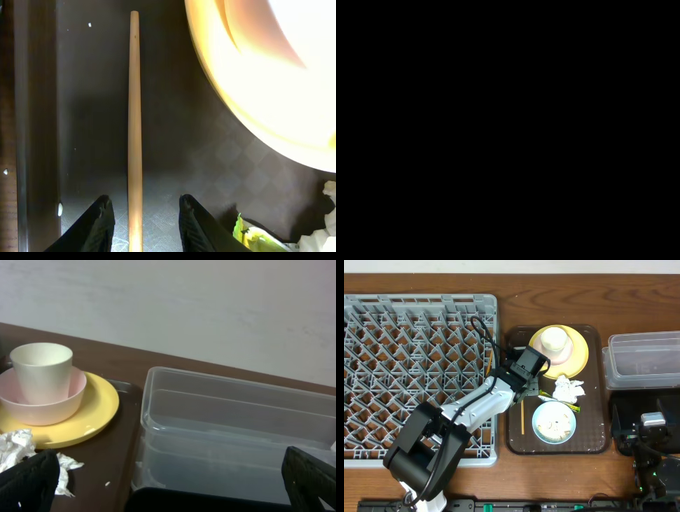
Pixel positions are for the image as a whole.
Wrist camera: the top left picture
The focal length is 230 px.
the brown tray at column 198, row 174 from gripper fingertips = 42 mm.
